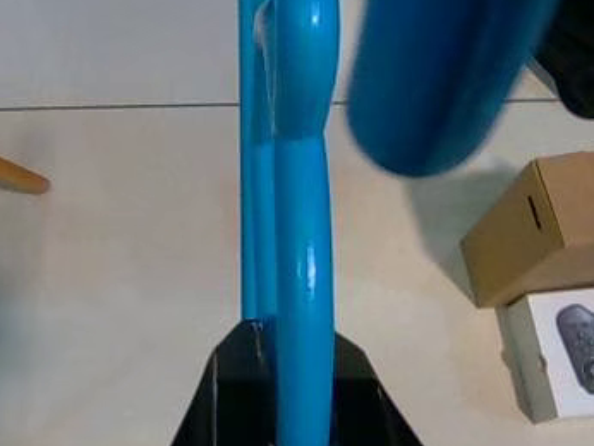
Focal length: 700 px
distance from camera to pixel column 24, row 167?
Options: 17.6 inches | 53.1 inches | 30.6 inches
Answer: 30.6 inches
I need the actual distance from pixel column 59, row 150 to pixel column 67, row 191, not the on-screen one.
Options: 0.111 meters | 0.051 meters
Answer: 0.051 meters
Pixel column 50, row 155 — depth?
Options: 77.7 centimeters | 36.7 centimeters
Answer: 77.7 centimeters
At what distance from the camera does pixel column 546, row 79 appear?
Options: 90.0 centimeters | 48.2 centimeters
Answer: 90.0 centimeters
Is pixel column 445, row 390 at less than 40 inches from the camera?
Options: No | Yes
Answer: Yes
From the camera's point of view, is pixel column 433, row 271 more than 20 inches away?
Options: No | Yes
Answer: Yes
